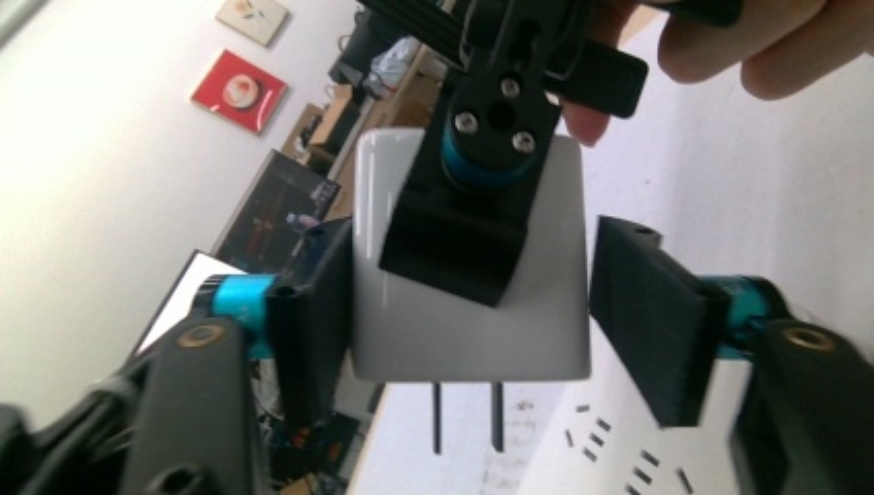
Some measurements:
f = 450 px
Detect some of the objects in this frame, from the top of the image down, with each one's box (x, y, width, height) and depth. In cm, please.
red square picture: [192, 50, 95, 84]; 286.3 cm
brown cardboard box: [280, 103, 44, 60]; 293.0 cm

